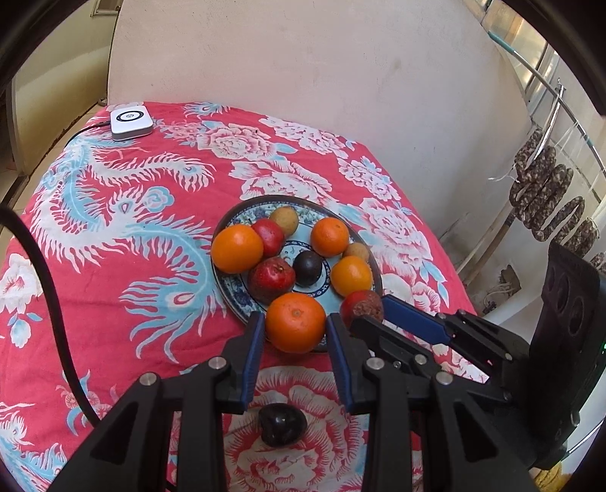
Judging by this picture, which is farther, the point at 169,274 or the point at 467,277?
the point at 467,277

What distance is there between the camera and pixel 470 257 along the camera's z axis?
696 mm

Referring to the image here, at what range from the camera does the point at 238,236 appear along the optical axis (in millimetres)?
139

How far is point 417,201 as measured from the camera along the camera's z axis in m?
0.75

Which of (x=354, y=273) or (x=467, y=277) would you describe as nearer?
(x=354, y=273)

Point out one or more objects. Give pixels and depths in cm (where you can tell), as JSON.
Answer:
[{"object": "black cable", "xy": [45, 265]}, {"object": "white box", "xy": [131, 121], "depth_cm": 21.4}, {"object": "dark fruit", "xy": [282, 423], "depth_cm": 9.6}, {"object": "blue patterned plate", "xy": [231, 292], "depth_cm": 14.6}, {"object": "red flowered cloth", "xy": [113, 246], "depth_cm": 13.4}]

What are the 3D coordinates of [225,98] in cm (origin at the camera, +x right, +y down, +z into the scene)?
(-13.4, -26.6, 33.8)

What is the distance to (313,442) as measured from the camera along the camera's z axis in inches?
4.31

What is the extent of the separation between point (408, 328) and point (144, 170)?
0.28 m

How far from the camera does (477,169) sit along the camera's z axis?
27.00 inches

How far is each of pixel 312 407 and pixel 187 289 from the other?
11.7 cm

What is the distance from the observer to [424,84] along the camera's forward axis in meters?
0.39

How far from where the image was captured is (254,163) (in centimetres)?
26.8

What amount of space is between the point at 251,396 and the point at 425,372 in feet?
0.26

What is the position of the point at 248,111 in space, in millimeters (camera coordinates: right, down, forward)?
(-97, -252, 373)

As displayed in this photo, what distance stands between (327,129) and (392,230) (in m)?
0.28

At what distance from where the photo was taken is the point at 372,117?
17.86 inches

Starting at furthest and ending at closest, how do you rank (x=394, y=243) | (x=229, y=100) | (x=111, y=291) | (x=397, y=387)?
(x=229, y=100), (x=394, y=243), (x=111, y=291), (x=397, y=387)
